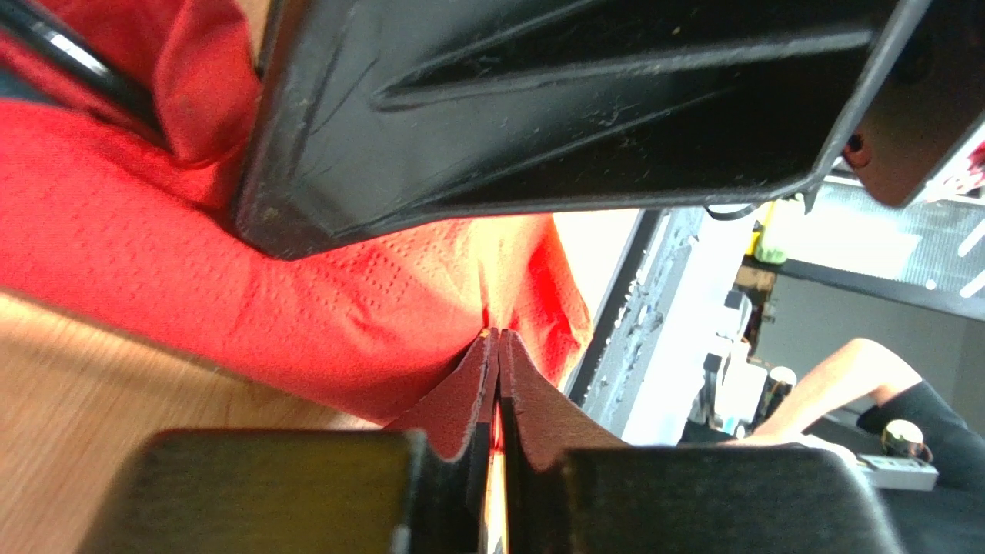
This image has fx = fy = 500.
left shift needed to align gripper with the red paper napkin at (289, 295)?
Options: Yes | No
Yes
